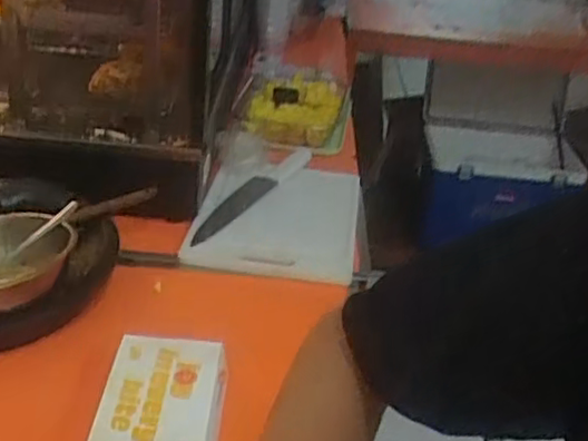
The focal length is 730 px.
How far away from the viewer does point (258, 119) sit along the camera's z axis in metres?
1.382

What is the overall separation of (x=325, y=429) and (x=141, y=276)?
2.024 feet

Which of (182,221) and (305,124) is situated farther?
(305,124)

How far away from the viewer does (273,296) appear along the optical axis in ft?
3.269

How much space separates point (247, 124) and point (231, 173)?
5.16 inches

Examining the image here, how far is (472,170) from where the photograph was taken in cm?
239.4

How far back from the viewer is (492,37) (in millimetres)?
2353

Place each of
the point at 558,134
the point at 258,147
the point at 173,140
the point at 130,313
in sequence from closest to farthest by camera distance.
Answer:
the point at 130,313 → the point at 173,140 → the point at 258,147 → the point at 558,134

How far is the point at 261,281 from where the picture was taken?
3.294ft

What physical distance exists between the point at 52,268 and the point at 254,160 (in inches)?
20.76

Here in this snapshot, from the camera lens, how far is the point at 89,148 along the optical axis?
1.068 m

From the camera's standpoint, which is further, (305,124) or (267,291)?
(305,124)

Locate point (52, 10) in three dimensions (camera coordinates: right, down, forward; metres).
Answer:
(-0.349, -0.304, 1.050)

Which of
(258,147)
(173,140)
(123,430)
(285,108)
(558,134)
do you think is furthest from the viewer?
(558,134)

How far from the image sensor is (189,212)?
1.169m

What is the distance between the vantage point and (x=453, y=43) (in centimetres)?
226.8

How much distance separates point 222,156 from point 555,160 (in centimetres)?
154.2

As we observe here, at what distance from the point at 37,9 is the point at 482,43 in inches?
64.08

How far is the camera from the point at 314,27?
210.8 centimetres

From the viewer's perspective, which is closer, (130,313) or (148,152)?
(130,313)

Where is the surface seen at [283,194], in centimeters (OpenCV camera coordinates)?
(-1.8, -4.5, 125.7)

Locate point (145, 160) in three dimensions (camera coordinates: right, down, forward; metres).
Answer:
(-0.232, -0.093, 1.136)

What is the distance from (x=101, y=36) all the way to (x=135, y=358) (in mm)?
639
